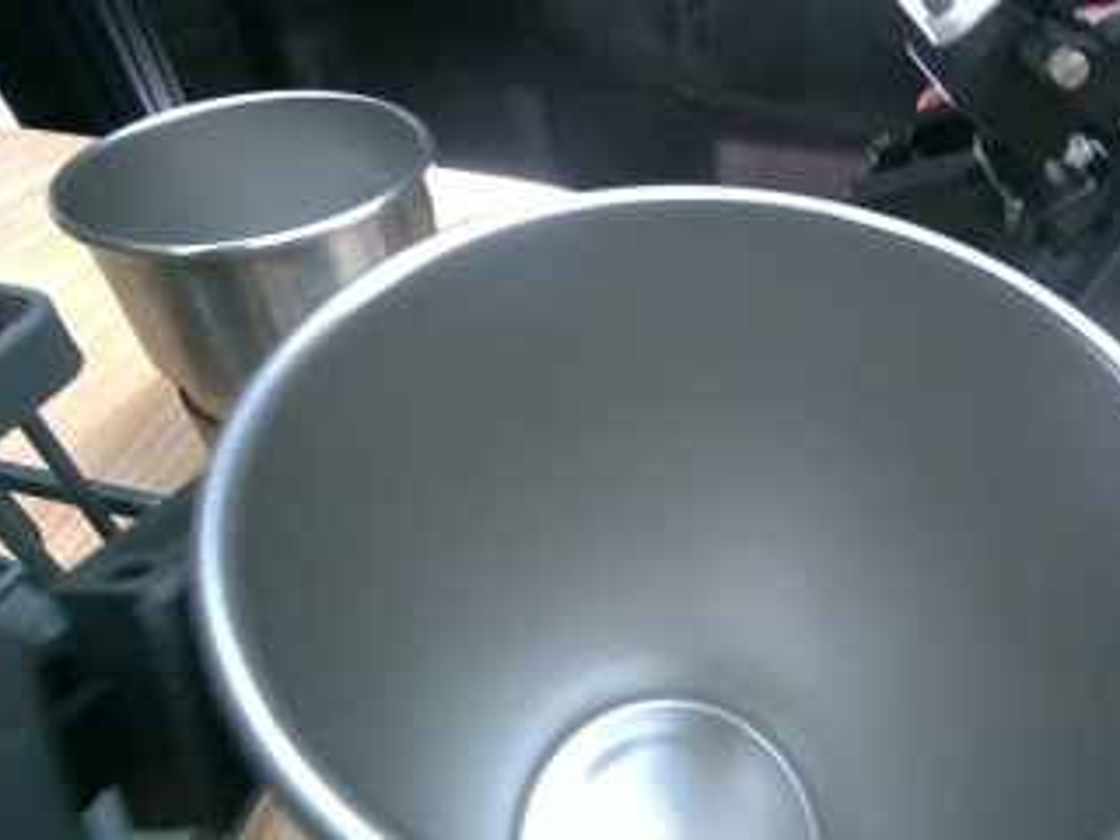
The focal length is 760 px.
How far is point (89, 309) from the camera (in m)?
0.27
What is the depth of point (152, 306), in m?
0.15
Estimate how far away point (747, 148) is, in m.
1.08
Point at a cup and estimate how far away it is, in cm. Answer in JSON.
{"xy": [250, 194], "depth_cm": 20.0}
